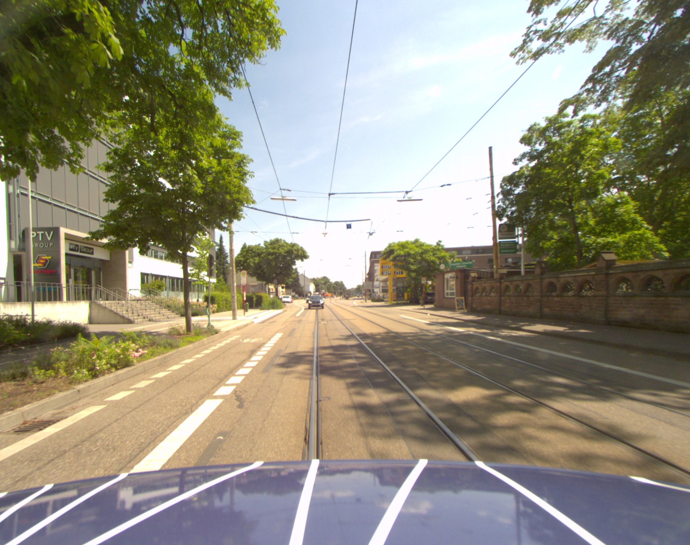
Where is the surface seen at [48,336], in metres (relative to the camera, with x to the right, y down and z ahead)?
(-10.18, 2.17, 9.86)

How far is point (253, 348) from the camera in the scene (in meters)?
10.2

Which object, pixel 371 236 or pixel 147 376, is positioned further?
pixel 371 236

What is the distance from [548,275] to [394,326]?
782 centimetres

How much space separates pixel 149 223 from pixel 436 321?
1565 cm

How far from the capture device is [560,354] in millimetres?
8792

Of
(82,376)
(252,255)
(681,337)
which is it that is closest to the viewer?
(82,376)

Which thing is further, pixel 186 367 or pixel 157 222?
pixel 157 222

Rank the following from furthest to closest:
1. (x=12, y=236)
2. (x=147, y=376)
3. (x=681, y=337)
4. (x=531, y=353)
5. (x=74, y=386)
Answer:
(x=12, y=236) → (x=681, y=337) → (x=531, y=353) → (x=147, y=376) → (x=74, y=386)

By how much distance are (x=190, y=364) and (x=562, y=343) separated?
1175cm

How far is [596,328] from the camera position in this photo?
13.1 meters

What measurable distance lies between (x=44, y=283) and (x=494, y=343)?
2234 centimetres

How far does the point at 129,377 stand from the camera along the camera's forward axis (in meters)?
6.22

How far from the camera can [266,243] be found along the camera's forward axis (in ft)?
143

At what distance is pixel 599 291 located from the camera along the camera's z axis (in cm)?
1321

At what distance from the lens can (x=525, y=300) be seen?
17.7m

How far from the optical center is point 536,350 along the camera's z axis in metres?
9.27

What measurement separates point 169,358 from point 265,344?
3284mm

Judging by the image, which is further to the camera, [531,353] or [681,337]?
[681,337]

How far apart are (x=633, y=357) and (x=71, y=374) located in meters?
13.3

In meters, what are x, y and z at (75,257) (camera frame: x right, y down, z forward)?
(-18.51, -1.03, 20.36)

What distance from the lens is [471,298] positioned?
76.9 feet

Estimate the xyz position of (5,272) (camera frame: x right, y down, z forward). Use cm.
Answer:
(-1847, -4, 1572)
